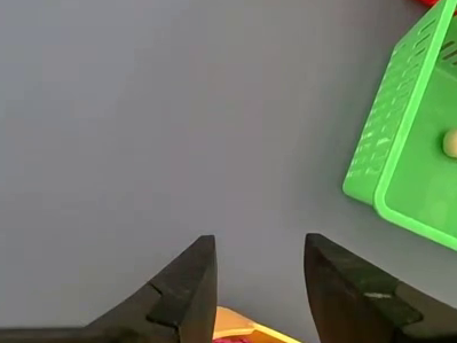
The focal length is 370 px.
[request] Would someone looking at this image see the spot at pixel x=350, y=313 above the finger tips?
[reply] No.
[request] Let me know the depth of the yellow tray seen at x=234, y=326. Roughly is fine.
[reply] Maybe 15 centimeters.
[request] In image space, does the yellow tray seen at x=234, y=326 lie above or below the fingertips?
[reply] In the picture, the yellow tray seen at x=234, y=326 is below the fingertips.
